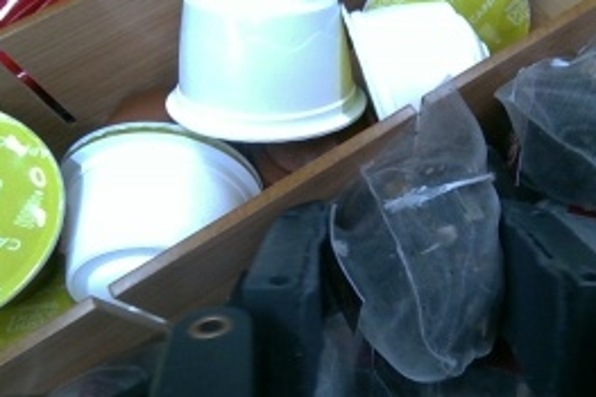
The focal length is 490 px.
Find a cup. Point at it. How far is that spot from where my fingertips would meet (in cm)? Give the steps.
Where the fingertips would meet: pixel (407, 232), depth ≈ 11.2 cm
Cup: pixel (268, 89), depth ≈ 11.2 cm
Ahead = object depth − fingertip depth = 11.2 − 11.2 = 0.0 cm
Right of the fingertips ≈ -3.2 cm
Down from the fingertips ≈ -3.3 cm
Total distance = √(ahead² + right² + down²) = √(0.0² + (-3.2)² + (-3.3)²) = 4.6 cm
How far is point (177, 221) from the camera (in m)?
0.11
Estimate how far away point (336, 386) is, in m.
0.09
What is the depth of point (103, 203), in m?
0.11
